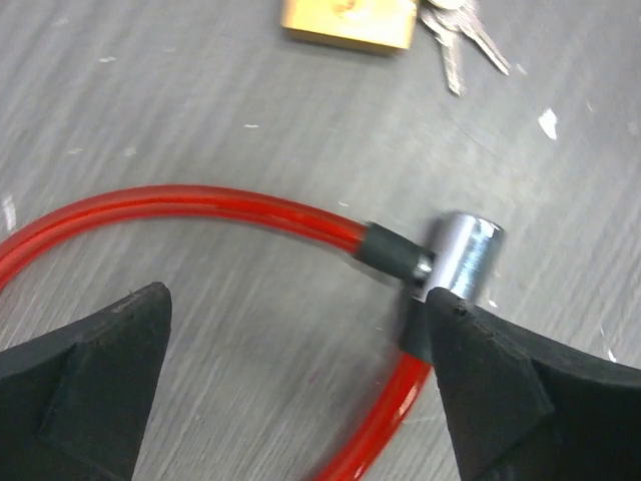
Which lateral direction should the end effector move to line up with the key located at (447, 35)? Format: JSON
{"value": "right"}
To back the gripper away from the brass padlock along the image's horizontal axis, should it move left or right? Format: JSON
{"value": "left"}
